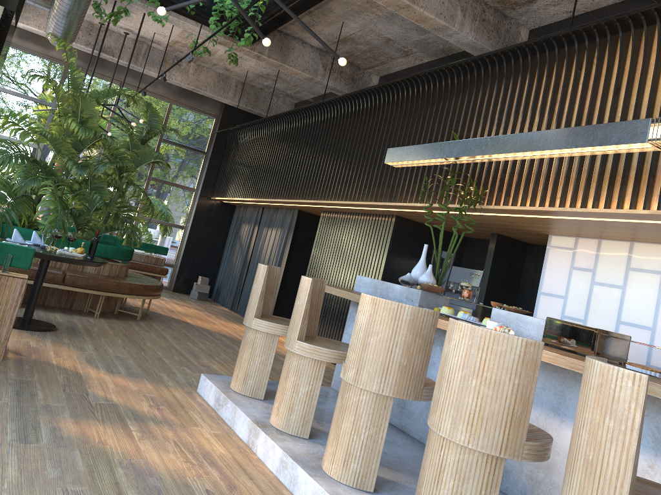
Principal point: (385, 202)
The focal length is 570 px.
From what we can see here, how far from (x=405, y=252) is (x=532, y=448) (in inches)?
195

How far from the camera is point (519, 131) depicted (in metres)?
5.02

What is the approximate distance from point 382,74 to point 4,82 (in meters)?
6.79

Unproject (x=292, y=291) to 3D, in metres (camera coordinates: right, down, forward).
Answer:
(-1.57, 1.52, 9.69)

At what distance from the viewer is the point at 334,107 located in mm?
8211

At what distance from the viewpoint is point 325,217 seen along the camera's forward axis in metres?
8.74

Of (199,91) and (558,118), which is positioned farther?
(199,91)

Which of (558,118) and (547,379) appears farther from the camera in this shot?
(558,118)

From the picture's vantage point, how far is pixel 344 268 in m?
7.85

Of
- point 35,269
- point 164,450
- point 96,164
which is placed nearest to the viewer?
point 164,450

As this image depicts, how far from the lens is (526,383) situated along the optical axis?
2327 millimetres

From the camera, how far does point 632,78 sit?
167 inches

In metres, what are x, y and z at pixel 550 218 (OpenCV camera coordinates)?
(1.39, 0.14, 4.82)

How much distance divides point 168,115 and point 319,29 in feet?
16.3

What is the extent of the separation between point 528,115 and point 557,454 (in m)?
2.88

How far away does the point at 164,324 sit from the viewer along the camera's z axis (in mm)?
7463

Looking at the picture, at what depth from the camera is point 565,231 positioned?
528 centimetres

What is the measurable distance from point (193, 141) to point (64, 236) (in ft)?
18.2

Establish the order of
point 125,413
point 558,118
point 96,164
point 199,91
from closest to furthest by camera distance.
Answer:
point 125,413, point 558,118, point 96,164, point 199,91

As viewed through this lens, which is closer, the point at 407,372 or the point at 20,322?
the point at 407,372

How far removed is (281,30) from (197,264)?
221 inches

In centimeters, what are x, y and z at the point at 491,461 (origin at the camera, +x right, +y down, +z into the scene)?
(43, 105, 231)

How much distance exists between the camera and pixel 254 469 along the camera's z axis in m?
3.27
